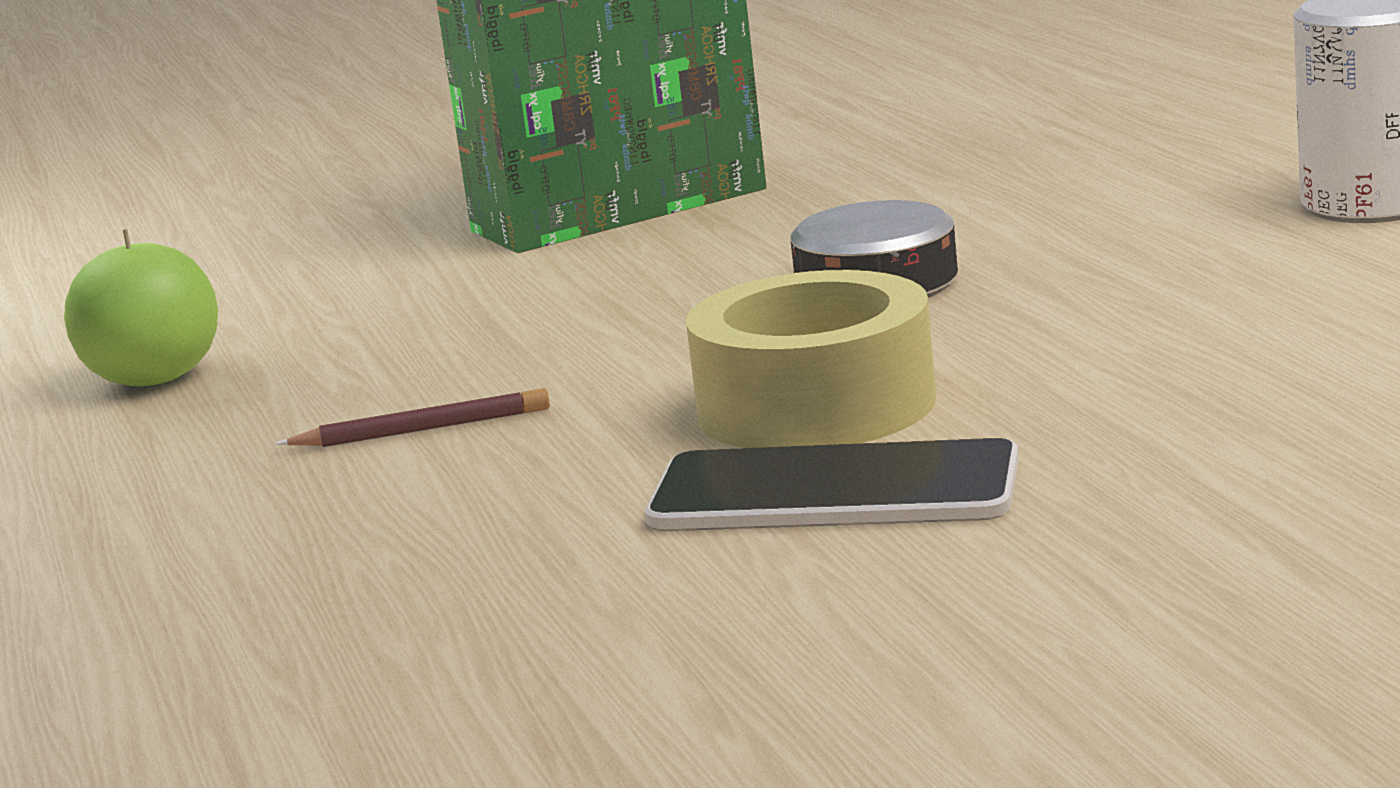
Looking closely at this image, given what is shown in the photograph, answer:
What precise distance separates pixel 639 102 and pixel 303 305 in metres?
0.23

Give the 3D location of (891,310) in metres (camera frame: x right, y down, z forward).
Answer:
(0.085, -0.037, 1.139)

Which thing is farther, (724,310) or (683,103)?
(683,103)

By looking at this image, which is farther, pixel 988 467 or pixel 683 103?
pixel 683 103

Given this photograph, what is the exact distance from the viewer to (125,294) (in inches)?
50.15

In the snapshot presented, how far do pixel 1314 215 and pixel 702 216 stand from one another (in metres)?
0.35

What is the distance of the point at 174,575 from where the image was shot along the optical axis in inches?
42.11

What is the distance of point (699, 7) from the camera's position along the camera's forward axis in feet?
4.87

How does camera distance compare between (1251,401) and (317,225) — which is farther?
(317,225)

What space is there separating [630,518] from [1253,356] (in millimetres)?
307

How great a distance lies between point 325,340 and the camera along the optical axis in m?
1.35

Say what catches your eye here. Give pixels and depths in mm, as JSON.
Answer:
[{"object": "can", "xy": [880, 242], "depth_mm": 1285}, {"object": "pen", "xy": [423, 419], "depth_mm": 1197}]

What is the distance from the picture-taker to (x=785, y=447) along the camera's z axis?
1106 mm

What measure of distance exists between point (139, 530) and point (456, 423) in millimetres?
161

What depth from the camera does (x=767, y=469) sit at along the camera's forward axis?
1084 millimetres

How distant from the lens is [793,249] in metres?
1.32

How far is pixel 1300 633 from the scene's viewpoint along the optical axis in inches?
35.46

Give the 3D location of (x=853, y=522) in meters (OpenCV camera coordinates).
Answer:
(0.062, 0.052, 1.036)
